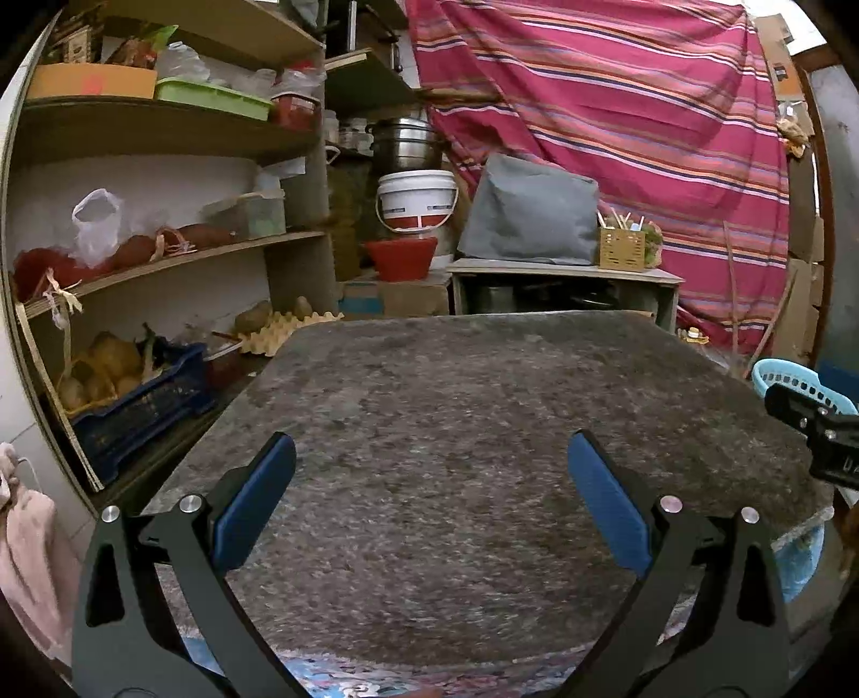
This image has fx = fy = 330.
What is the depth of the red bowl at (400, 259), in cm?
103.3
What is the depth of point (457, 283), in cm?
101.6
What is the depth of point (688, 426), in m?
0.268
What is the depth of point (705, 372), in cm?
35.9
